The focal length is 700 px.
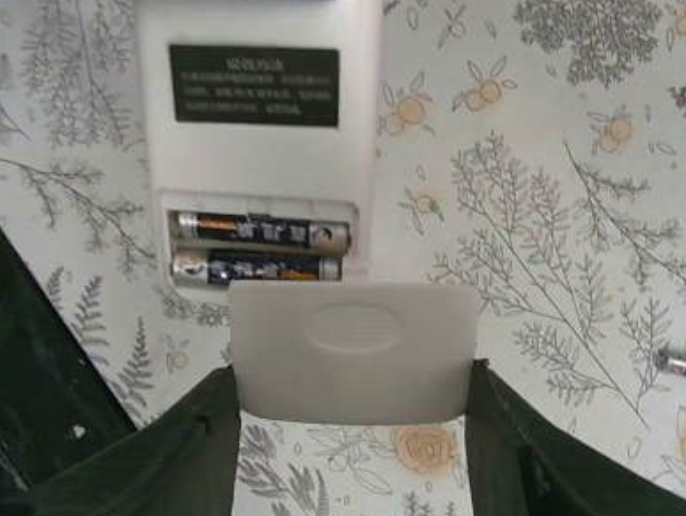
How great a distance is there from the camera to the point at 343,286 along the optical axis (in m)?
0.14

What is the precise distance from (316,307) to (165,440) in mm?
47

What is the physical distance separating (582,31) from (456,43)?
5.6 centimetres

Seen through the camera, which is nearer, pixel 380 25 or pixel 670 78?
pixel 380 25

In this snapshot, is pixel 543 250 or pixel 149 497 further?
pixel 543 250

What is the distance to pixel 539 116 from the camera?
31.5 cm

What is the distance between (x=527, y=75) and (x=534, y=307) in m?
0.10

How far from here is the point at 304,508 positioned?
33.5 cm

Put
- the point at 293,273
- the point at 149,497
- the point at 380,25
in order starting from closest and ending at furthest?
the point at 149,497 → the point at 380,25 → the point at 293,273

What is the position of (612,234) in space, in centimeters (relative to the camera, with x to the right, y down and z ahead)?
(12.2, -1.0, 31.4)

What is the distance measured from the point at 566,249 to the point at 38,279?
25.4 centimetres

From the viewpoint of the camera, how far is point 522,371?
12.63 inches

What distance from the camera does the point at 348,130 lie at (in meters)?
0.15

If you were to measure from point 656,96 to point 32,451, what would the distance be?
34.5 centimetres

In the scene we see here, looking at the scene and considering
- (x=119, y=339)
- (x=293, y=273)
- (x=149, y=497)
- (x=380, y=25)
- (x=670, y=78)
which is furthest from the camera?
(x=119, y=339)

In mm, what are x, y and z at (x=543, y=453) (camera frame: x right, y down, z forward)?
(27, 27, 93)

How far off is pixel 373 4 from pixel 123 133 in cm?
22.2

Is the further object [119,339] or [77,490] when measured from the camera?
[119,339]

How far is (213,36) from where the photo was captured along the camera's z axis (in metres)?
0.15

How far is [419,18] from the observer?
0.32m

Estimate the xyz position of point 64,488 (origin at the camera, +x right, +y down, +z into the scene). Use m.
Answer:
(-0.033, 0.028, 0.083)

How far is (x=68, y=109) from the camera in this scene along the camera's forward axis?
0.34m

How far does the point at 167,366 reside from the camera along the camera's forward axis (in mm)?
340
